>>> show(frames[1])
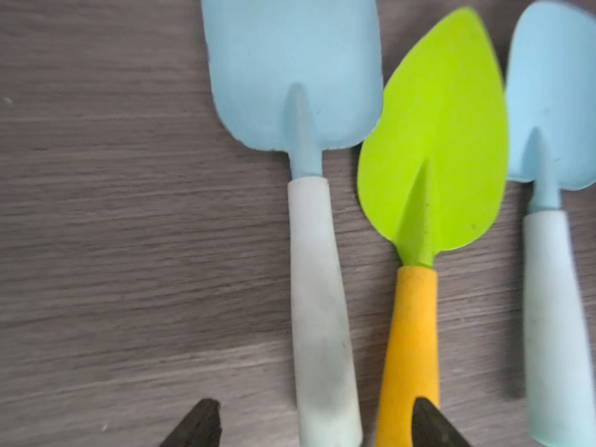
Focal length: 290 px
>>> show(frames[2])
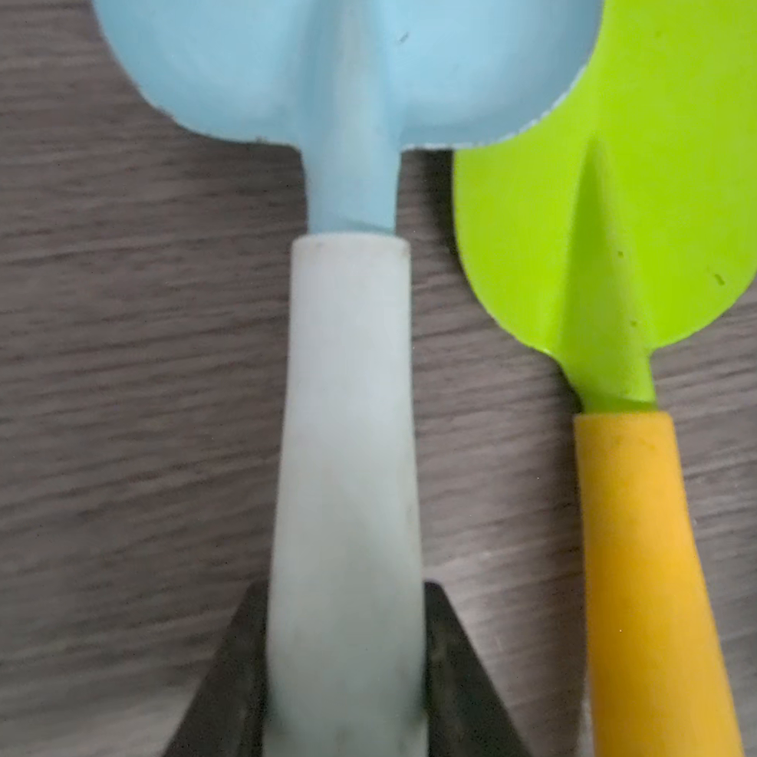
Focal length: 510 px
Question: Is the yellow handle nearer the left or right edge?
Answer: right

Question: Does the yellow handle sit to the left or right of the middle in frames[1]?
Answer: right

